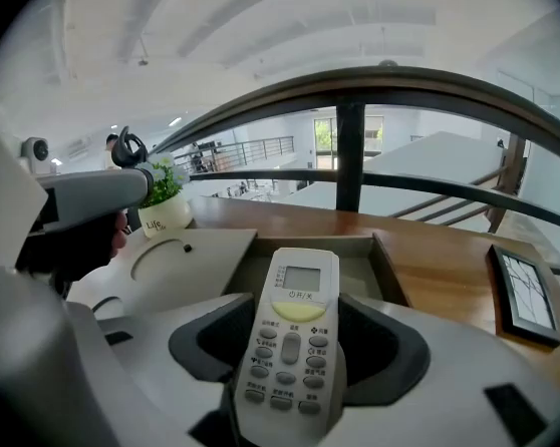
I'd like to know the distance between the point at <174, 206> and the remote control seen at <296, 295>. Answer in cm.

The distance is about 33.6 cm.

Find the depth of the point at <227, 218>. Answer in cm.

Looks like 36.5 cm.

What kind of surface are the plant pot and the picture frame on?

A brown wooden surface

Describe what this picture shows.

A robot gripper holds a white air conditioner remote above a wooden surface with an open box, a potted plant and a framed picture, beside a dark railing in a bright building.

